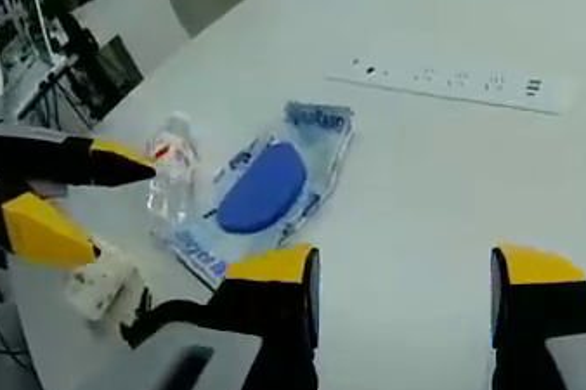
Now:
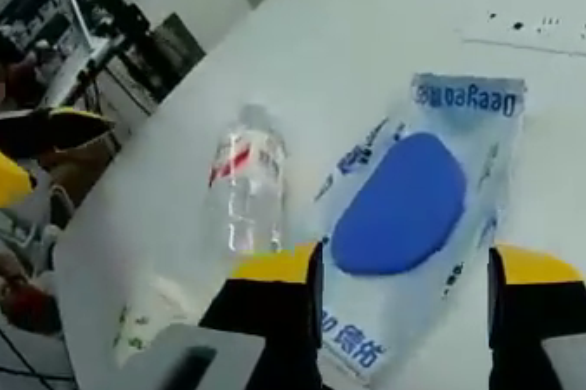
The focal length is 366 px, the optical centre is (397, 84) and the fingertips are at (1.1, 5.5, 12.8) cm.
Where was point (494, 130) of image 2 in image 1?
[328, 142]
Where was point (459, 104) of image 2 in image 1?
[309, 124]
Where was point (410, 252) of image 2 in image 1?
[263, 218]
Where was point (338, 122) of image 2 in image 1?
[234, 132]
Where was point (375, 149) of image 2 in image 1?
[253, 153]
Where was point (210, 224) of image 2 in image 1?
[136, 194]
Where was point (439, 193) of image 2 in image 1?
[287, 182]
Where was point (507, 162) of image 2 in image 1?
[330, 162]
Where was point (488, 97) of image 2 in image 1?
[327, 119]
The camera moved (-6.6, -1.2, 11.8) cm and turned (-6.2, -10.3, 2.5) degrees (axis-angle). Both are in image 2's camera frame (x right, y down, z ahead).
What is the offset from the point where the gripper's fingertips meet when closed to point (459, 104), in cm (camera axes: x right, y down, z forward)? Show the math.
Match in image 1: (309, 124)
Lens distortion: small
Without the rotation = (309, 124) rotated by (6.2, 10.3, -2.5) degrees = (378, 86)
Disparity in x = 378 - 459 = -81 px
Pixels from centre = 378 - 397 = -19 px
Depth = (focal length * move right - pixels from centre * move ahead) / disparity = (366 * (-6.6) - (-19) * 11.8) / (-81) = (-2415.6 - (-224.2)) / (-81) = -2191.4 / (-81) = 27.1 cm
Right of the camera = (x - centre x) * depth / focal length = (459 - 397) * 27.1 / 366 = 4.6 cm
Down from the camera = (y - centre y) * depth / focal length = (104 - 84) * 27.1 / 366 = 1.5 cm
Offset = (right, down, depth) - fingertips = (4.6, 1.5, 27.1) - (1.1, 5.5, 12.8) = (3.5, -4.0, 14.3) cm
Would the fingertips close on that exact spot? no
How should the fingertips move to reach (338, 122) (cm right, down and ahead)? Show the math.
Match in image 1: (234, 132)
Lens distortion: too large to triangulate
Depth by eye ~ 32.8 cm
Right of the camera = (x - centre x) * depth / focal length = (338 - 397) * 32.8 / 366 = -5.3 cm
Down from the camera = (y - centre y) * depth / focal length = (122 - 84) * 32.8 / 366 = 3.4 cm
Offset = (right, down, depth) - fingertips = (-5.3, 3.4, 32.8) - (1.1, 5.5, 12.8) = (-6.4, -2.1, 20.0) cm
Would the fingertips close on that exact spot? no
